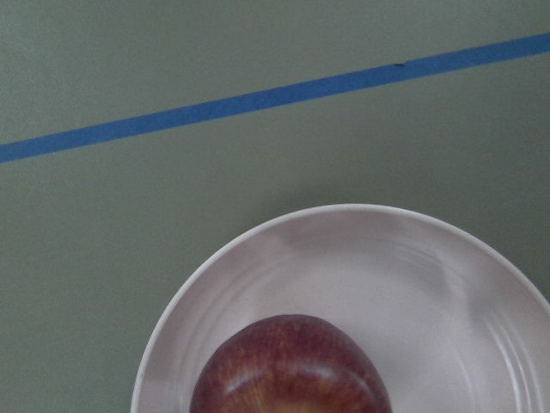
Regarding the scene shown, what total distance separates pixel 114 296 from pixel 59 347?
0.04 metres

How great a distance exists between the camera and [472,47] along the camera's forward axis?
205 millimetres

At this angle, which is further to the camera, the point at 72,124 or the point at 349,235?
the point at 72,124

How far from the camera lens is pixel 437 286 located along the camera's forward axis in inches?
7.36

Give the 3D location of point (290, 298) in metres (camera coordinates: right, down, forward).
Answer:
(0.008, 0.044, 0.192)

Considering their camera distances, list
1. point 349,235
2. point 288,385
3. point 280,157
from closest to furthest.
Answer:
point 288,385 → point 349,235 → point 280,157

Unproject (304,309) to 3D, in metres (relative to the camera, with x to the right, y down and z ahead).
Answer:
(0.014, 0.049, 0.192)

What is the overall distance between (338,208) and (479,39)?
0.12 meters

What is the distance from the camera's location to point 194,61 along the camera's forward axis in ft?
0.70

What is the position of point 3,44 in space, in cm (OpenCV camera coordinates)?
(-15.1, -9.1, 22.0)

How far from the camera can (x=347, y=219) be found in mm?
181

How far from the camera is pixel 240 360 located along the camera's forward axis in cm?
15.8

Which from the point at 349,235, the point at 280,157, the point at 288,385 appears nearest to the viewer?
the point at 288,385

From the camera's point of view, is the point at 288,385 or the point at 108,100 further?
the point at 108,100

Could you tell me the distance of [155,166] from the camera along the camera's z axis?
8.25 inches

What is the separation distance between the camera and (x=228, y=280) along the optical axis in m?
0.18

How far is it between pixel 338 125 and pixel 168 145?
9.0cm

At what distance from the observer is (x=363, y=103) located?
0.676 feet

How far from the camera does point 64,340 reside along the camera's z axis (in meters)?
0.21

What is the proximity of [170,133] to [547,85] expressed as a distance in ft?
0.64

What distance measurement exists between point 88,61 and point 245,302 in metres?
0.15

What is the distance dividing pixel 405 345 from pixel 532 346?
2.13 inches
